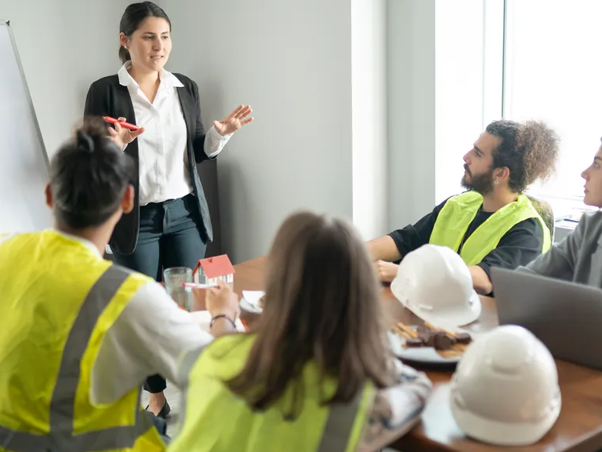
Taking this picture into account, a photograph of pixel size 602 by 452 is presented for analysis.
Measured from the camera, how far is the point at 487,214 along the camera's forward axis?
2.64 m

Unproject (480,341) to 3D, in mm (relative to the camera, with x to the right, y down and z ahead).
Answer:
(300, 193, 1350)

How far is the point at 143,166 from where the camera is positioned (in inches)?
123

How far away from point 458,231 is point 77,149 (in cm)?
147

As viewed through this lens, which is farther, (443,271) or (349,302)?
(443,271)

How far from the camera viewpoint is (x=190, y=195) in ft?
10.7

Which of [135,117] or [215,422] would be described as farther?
[135,117]

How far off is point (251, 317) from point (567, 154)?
1.95 metres

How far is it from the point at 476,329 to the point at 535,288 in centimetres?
24

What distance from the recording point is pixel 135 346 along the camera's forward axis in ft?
4.81

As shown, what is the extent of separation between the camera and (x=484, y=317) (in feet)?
6.46

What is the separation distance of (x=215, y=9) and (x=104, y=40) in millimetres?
547

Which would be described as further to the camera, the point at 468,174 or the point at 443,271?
the point at 468,174

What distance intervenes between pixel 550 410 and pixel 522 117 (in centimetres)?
199

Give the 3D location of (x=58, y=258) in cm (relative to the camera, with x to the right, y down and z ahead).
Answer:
(-44, 6, 149)

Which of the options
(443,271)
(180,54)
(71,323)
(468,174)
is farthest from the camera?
(180,54)

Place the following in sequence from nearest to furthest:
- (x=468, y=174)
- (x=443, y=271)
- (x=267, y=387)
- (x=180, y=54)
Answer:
(x=267, y=387) < (x=443, y=271) < (x=468, y=174) < (x=180, y=54)

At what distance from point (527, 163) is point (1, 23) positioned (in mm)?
2027

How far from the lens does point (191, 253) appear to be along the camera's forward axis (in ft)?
10.7

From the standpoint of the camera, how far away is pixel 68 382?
4.81 ft

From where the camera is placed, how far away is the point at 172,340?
57.4 inches

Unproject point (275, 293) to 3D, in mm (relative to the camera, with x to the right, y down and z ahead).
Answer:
(-40, 107, 1286)

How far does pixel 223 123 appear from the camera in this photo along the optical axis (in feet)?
10.4
